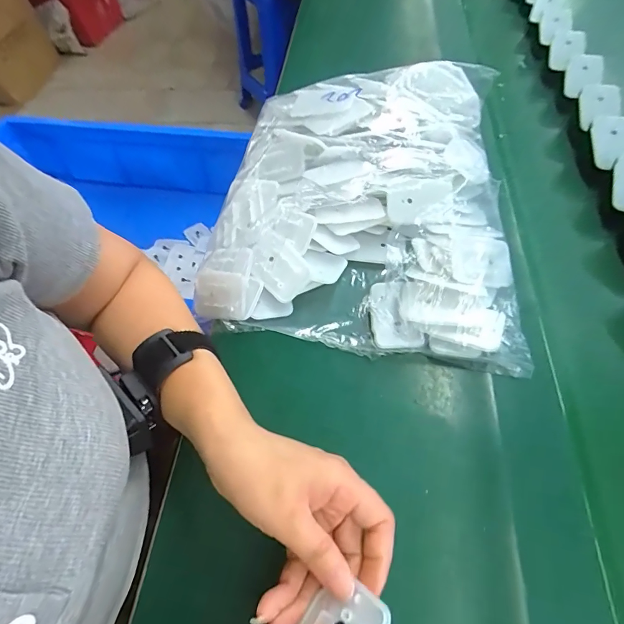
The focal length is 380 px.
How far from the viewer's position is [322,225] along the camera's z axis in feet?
1.23

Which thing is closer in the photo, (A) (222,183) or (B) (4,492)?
(B) (4,492)

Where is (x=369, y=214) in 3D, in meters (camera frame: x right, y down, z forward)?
(0.056, -0.094, 0.366)

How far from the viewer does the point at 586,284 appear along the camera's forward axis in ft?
1.21

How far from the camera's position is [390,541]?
215 millimetres

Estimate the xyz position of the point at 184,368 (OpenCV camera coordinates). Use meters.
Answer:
(-0.088, 0.039, 0.261)

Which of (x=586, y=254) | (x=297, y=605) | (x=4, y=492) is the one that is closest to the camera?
(x=4, y=492)

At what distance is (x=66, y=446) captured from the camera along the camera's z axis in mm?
177

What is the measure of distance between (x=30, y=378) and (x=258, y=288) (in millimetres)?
201

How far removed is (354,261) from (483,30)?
1.864 feet

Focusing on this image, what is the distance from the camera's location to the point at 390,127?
377mm

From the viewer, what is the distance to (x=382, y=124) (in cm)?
37.5

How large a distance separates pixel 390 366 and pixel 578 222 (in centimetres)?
26.2

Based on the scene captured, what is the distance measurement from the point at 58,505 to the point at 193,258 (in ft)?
1.86

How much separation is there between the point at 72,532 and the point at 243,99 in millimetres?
1817

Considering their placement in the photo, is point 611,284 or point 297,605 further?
point 611,284

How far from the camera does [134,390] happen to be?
0.888 feet

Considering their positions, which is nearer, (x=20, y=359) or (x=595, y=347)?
(x=20, y=359)

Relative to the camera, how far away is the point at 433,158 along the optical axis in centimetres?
36.0

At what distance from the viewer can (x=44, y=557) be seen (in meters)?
0.16

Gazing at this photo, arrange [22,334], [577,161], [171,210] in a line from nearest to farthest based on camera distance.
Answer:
1. [22,334]
2. [577,161]
3. [171,210]

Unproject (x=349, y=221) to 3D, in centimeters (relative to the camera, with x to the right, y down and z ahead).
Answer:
(3.6, -8.8, 37.0)

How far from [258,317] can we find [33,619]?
0.24 meters
